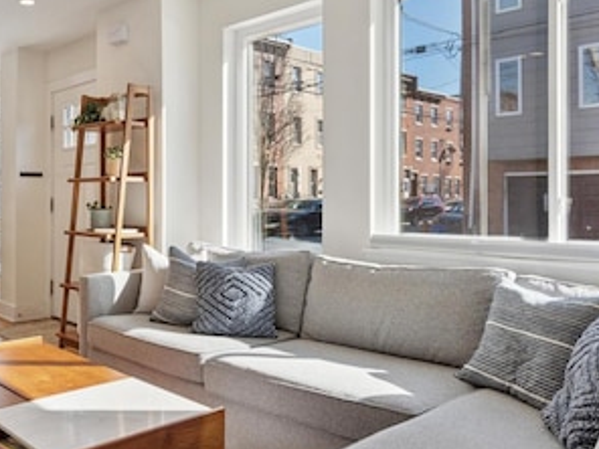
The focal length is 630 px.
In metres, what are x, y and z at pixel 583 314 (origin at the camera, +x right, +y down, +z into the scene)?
(0.86, 0.28, 2.24)

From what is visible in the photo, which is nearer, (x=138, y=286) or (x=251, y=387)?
(x=251, y=387)

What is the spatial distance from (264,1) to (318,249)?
152 cm

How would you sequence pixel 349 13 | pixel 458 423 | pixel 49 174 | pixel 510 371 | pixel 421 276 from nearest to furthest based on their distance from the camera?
pixel 458 423 → pixel 510 371 → pixel 421 276 → pixel 349 13 → pixel 49 174

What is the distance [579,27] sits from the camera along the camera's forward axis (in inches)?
113

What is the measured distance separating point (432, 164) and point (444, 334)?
97cm

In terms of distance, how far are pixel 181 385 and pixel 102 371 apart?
1.40 feet

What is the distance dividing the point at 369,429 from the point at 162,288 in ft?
5.17

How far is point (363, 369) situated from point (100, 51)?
10.1 feet

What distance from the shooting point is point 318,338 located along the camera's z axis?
3026 mm

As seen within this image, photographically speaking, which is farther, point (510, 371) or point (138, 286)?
point (138, 286)

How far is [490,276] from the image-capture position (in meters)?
2.71

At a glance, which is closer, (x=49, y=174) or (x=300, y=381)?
(x=300, y=381)

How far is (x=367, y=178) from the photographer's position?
3361 mm

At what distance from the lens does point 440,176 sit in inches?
129

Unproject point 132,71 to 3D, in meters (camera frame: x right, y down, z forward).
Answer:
(-1.14, -1.05, 4.10)

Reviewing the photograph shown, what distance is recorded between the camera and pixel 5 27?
4.54 m

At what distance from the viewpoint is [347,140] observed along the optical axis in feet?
11.2

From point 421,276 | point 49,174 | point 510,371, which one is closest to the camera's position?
point 510,371

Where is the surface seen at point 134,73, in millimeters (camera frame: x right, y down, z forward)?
(-1123, -1027, 4081)

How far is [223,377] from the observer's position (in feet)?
8.44

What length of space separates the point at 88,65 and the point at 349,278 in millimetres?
3219

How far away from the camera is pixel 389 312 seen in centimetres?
283
